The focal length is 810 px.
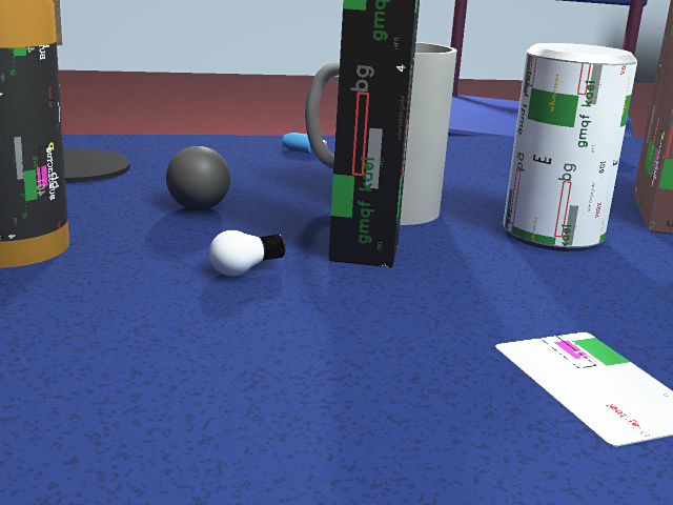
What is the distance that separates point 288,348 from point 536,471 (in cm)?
12.7

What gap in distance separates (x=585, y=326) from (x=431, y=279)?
0.089 meters

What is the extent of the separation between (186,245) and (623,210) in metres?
0.327

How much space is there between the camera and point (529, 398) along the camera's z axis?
341 millimetres

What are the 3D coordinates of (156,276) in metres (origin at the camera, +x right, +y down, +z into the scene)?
(-0.098, 0.013, 0.440)

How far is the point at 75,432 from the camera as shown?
29.9cm

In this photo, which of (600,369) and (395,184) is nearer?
(600,369)

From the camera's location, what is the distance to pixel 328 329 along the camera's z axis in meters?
0.391

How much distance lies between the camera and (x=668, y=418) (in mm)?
331

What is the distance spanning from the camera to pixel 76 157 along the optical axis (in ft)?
2.115

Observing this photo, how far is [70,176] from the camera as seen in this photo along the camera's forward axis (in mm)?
594

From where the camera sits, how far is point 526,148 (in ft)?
1.658

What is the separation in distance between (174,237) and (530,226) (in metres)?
0.223

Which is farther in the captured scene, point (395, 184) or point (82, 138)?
point (82, 138)

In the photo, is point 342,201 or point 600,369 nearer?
point 600,369

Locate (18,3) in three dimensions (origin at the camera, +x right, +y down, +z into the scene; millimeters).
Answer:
(-157, -123, 401)

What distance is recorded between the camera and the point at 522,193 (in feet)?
1.686

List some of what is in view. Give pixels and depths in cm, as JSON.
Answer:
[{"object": "can", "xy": [568, 144], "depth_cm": 48.7}, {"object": "ball", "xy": [198, 178], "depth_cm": 52.5}, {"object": "plug", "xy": [298, 142], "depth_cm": 71.0}, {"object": "bulb", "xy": [243, 251], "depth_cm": 43.4}]
